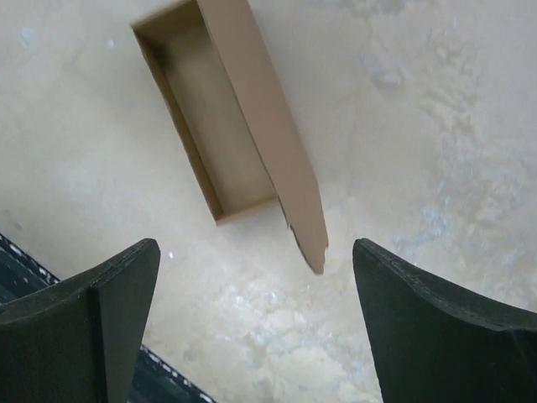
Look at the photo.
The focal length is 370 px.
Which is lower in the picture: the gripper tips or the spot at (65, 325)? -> the spot at (65, 325)
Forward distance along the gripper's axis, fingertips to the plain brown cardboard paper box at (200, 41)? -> 248 mm
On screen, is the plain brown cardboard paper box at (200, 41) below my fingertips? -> no
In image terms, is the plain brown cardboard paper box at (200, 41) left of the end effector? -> yes
